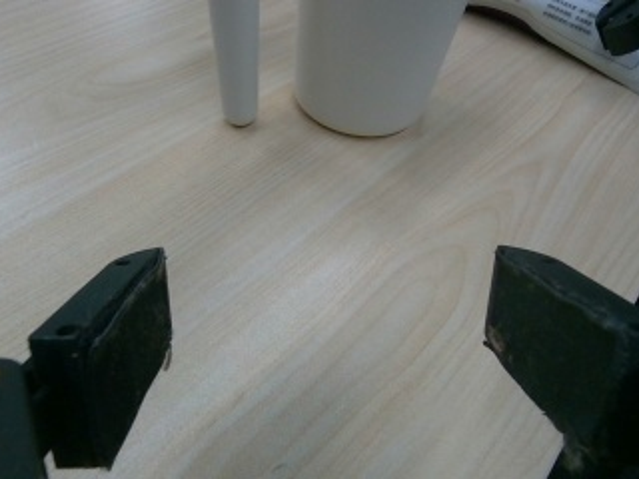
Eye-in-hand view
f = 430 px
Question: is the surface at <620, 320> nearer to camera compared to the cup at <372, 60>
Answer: yes

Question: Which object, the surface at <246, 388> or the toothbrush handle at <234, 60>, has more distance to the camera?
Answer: The toothbrush handle at <234, 60> is deeper.

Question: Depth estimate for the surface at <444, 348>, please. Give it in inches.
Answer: About 6.1 inches from the camera.

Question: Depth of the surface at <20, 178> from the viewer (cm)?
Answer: It's roughly 17.5 centimeters from the lens.

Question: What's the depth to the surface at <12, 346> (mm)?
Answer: About 132 millimeters.

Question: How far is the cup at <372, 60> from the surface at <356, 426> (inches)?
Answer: It comes to 5.7 inches.

